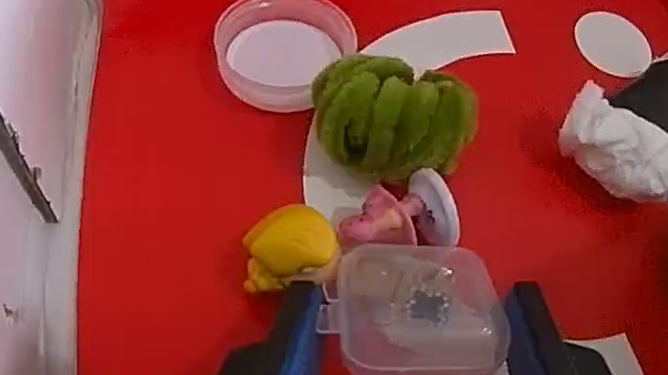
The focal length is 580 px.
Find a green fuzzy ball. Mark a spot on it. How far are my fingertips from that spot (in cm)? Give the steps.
Where the fingertips would meet: at (413, 303), depth ~ 13.1 cm
Green fuzzy ball: at (389, 123), depth ~ 13.7 cm
Ahead = object depth - fingertip depth = 13.7 - 13.1 = 0.6 cm
Right of the fingertips ~ -0.6 cm
Down from the fingertips ~ -4.1 cm
Total distance = sqrt(ahead**2 + right**2 + down**2) = sqrt(0.6**2 + (-0.6)**2 + (-4.1)**2) = 4.2 cm
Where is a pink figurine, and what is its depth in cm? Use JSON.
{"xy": [425, 218], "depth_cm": 13.4}
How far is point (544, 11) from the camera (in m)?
0.208
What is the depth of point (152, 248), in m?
0.131
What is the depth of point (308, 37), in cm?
17.2
